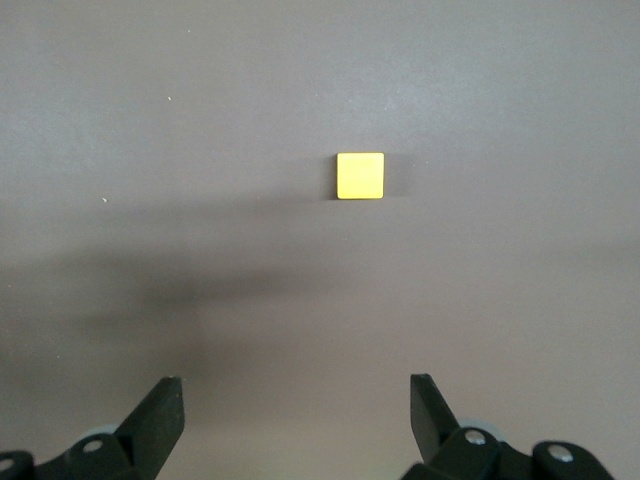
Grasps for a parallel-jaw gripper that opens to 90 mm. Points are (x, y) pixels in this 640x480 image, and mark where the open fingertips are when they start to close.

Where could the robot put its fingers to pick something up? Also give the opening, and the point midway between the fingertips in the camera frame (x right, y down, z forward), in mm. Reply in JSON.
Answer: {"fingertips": [[329, 175], [389, 175]], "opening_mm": 72, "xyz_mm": [44, -79, 464]}

